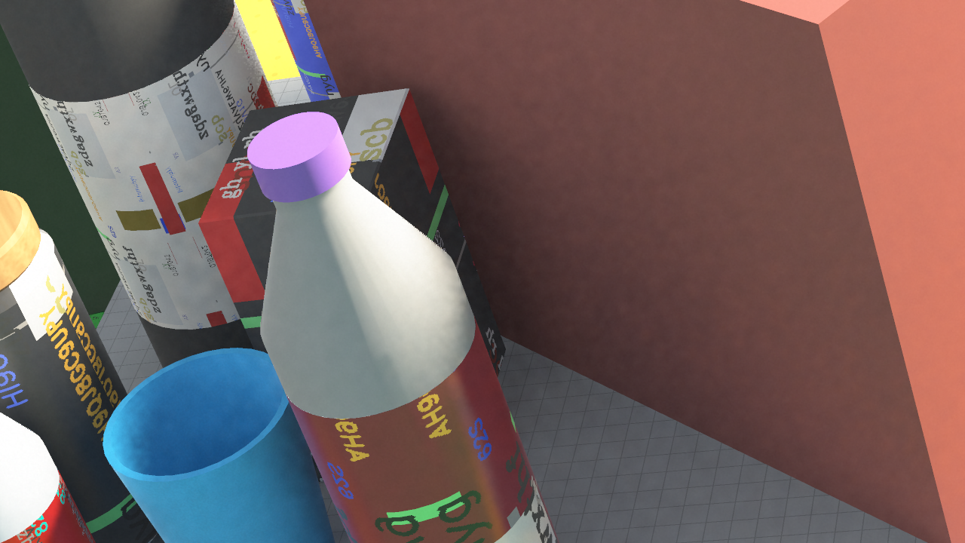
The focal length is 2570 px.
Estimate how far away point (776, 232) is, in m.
0.846
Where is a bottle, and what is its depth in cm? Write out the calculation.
Pixel: (384, 358)
Opposite edges: (281, 383), (471, 311)
Span in pixels = sqrt((471 - 281)**2 + (383 - 311)**2) = 203 px
True span ~ 6.6 cm
Depth = focal length * true span / span in pixels = 2570 * 6.6 / 203 = 83.6 cm
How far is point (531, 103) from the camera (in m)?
0.922
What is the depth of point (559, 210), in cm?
95.3
